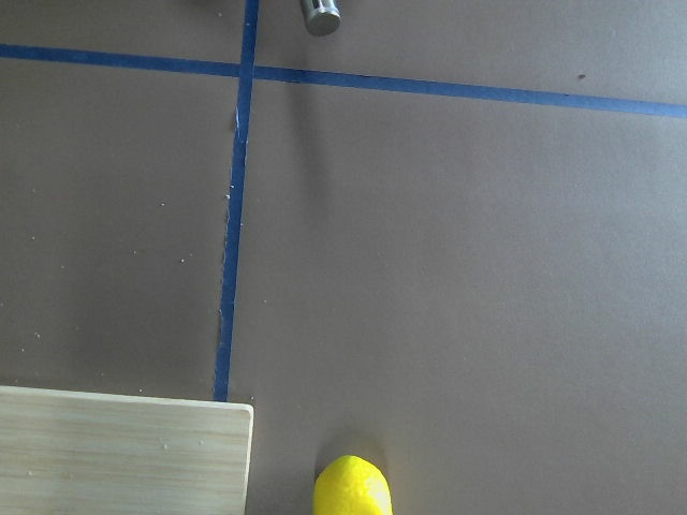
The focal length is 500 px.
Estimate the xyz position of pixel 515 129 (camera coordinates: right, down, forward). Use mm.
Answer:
(131, -97, 381)

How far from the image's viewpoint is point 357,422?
358 mm

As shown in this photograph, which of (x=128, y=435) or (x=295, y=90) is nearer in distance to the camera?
(x=128, y=435)

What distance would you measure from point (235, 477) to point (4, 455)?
15.1cm

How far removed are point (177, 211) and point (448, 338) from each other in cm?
21.8

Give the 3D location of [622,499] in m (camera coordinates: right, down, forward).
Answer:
(0.206, 0.181, 0.367)

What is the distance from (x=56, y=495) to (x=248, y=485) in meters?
0.125

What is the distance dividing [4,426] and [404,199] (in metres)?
0.314

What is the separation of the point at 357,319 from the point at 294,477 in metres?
0.120

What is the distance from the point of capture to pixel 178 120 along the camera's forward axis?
36.3cm

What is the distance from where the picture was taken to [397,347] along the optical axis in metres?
0.364

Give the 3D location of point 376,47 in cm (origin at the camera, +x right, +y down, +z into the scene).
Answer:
(2.4, -15.8, 37.8)

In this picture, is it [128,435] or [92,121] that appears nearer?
[128,435]

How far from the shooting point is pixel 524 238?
376 mm

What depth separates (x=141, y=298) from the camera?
353 millimetres

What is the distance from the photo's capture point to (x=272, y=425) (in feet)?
1.157

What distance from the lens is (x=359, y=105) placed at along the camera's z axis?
1.226 feet

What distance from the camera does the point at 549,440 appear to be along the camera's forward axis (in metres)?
0.367

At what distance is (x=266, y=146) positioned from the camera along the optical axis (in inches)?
14.42

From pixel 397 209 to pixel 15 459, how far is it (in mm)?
310

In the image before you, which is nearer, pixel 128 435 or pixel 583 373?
pixel 128 435
